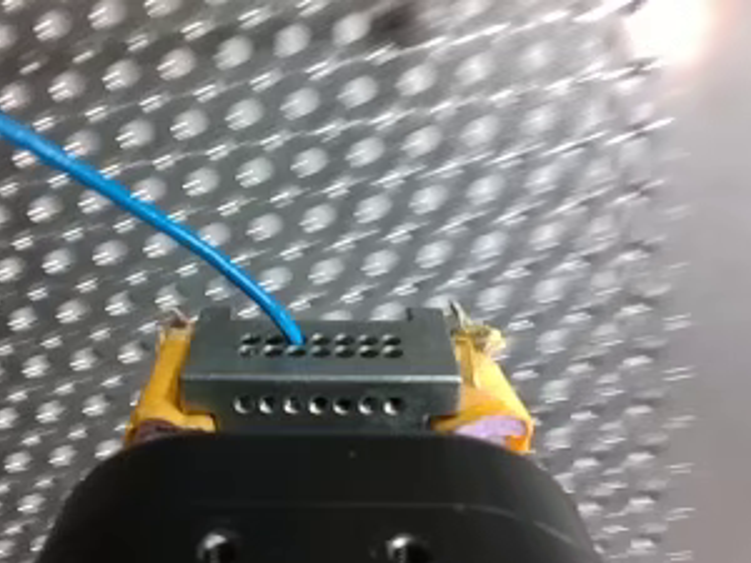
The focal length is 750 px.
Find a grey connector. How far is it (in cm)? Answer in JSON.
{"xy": [316, 359], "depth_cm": 11.9}
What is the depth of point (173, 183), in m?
0.27
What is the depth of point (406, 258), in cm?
27.5
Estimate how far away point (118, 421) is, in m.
0.31
